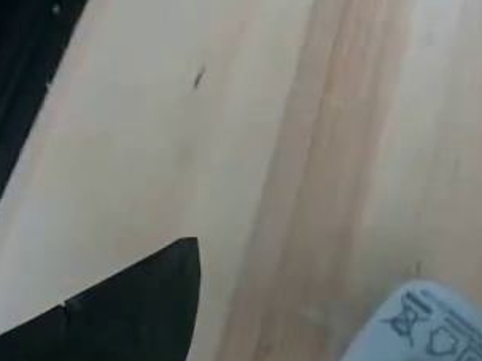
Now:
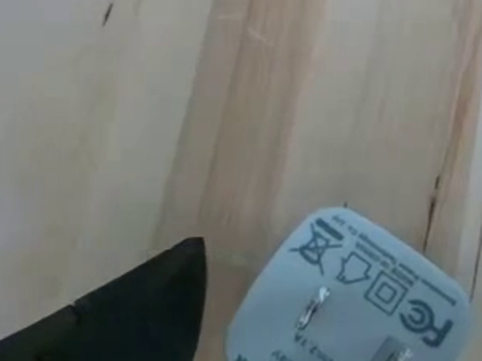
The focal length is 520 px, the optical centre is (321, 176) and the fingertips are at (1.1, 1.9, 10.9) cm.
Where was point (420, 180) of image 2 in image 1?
out of view
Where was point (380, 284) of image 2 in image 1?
[467, 358]
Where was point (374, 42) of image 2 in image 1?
[447, 106]
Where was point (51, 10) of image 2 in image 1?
[148, 73]
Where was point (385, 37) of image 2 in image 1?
[458, 102]
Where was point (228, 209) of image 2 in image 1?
[305, 269]
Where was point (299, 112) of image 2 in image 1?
[375, 173]
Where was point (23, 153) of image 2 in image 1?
[119, 206]
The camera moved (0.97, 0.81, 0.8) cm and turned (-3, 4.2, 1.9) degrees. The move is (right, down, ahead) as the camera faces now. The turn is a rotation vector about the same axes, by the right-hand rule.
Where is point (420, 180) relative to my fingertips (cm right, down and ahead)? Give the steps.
In image 1: out of view, so can't triangulate
Depth by eye: about 12.6 cm
Right of the camera = (x - centre x) * depth / focal length = (420 - 321) * 12.6 / 520 = 2.4 cm
Down from the camera = (y - centre y) * depth / focal length = (180 - 176) * 12.6 / 520 = 0.1 cm
From the fingertips = (right, down, depth) - fingertips = (2.4, 0.1, 12.6) - (1.1, 1.9, 10.9) = (1.3, -1.8, 1.7) cm
If I closed now, would that point be between the fingertips? no
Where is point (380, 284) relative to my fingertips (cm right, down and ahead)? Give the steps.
In image 1: (467, 358)
Lens distortion: small
With the camera's turn undone = (467, 358) rotated by (3, -4.2, -1.9) degrees = (430, 321)
Parallax in x = 430 - 380 = 50 px
Pixels from centre = 430 - 321 = 109 px
Depth = (focal length * move right - pixels from centre * move ahead) / parallax = (520 * 0.97 - 109 * 0.8) / 50 = (504.4 - 87.2) / 50 = 417.2 / 50 = 8.3 cm
Right of the camera = (x - centre x) * depth / focal length = (380 - 321) * 8.3 / 520 = 0.9 cm
Down from the camera = (y - centre y) * depth / focal length = (284 - 176) * 8.3 / 520 = 1.7 cm
From the fingertips = (right, down, depth) - fingertips = (0.9, 1.7, 8.3) - (1.1, 1.9, 10.9) = (-0.2, -0.2, -2.6) cm
If I closed now, would that point be between the fingertips? maybe
